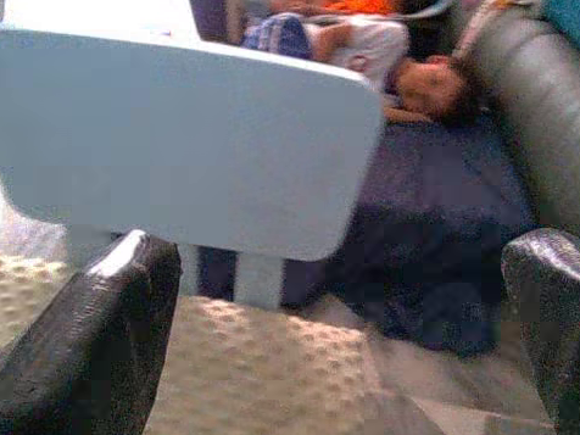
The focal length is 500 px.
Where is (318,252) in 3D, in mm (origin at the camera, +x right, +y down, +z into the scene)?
(29, 35, 483)

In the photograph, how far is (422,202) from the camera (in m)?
0.919

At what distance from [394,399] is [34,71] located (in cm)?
75.7

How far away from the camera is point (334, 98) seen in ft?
1.347

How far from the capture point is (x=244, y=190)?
459mm

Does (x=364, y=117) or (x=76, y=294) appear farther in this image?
(x=364, y=117)

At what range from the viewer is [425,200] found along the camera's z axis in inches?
36.48

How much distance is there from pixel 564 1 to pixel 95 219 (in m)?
1.081

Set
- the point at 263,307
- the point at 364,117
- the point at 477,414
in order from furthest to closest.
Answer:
the point at 477,414
the point at 263,307
the point at 364,117

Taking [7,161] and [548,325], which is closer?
[548,325]

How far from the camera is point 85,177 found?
469mm

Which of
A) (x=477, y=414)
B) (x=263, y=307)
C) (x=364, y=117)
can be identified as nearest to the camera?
(x=364, y=117)

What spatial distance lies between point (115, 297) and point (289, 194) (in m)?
0.386

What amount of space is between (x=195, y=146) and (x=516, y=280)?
0.377 metres

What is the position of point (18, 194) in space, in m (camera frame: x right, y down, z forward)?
(-0.261, -0.022, 0.485)

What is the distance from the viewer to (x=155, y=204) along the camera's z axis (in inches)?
18.76

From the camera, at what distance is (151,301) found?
8.7 centimetres

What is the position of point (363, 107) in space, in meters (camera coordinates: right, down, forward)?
(0.062, -0.091, 0.411)

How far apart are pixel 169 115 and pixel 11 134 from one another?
0.151 meters

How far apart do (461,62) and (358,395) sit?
930 mm

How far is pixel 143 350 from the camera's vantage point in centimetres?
8.2

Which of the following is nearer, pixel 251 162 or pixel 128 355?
pixel 128 355

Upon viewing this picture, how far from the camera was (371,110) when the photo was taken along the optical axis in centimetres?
41.1
